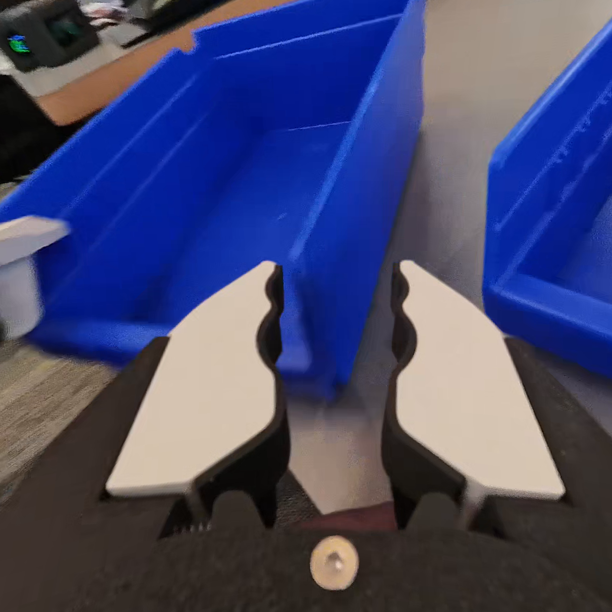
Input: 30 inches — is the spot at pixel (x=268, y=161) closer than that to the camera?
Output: Yes.
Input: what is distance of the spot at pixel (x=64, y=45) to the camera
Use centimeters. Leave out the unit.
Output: 49.9
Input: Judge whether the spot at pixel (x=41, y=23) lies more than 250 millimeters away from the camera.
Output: Yes.
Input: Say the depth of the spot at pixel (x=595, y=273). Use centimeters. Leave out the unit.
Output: 19.1
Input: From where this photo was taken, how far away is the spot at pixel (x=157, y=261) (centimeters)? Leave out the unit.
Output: 31.9
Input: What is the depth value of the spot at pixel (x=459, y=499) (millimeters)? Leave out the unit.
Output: 63
